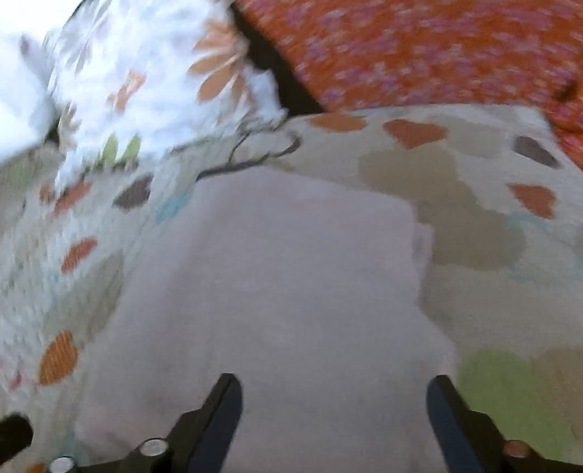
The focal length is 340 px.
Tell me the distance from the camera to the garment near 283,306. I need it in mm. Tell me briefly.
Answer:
199 mm or so.
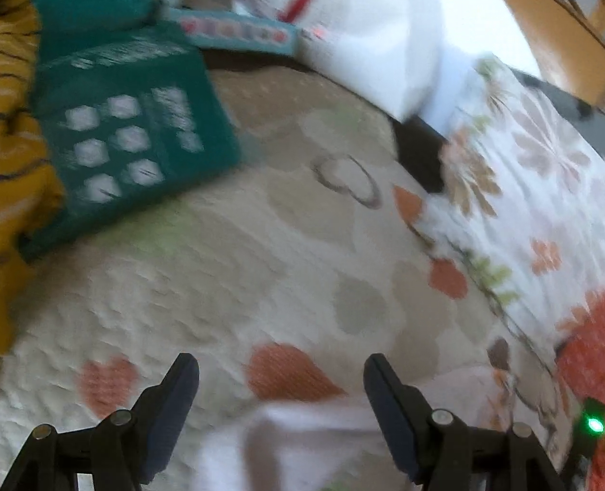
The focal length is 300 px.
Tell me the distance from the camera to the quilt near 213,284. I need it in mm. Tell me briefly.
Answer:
224 mm or so.
